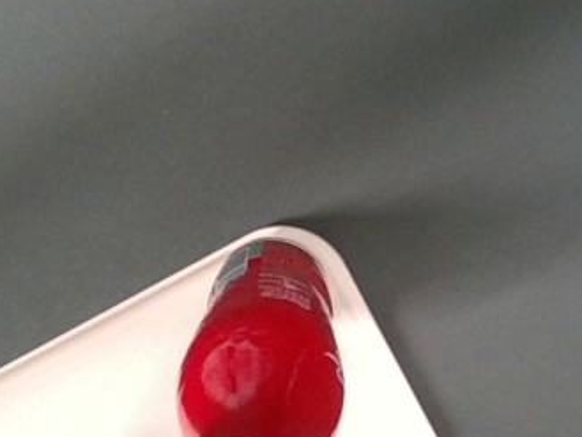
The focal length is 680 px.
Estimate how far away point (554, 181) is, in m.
0.318
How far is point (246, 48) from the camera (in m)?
0.324
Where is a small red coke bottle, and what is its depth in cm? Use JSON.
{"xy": [264, 360], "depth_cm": 18.0}
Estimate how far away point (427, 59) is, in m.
0.315
